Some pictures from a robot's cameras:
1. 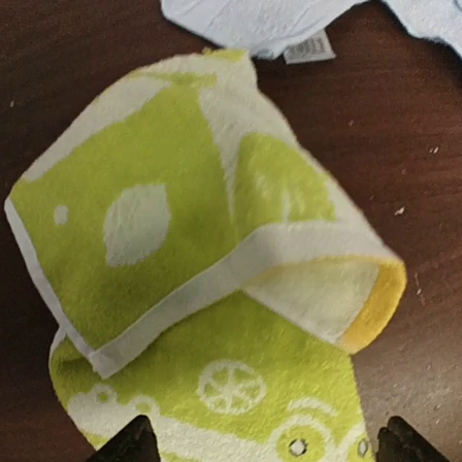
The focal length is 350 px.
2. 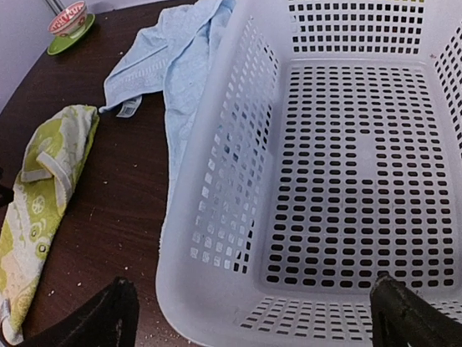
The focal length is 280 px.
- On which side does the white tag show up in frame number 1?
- right
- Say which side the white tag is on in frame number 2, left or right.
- left
